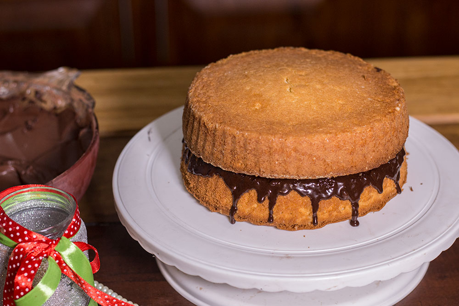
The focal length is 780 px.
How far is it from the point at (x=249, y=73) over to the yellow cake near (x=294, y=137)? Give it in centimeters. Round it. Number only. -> 12
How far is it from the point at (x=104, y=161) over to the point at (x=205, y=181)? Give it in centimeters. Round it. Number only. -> 21
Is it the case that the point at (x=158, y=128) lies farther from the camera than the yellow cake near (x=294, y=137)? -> yes
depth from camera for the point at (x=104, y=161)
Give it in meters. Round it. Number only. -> 0.91
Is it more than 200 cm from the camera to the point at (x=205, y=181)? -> no
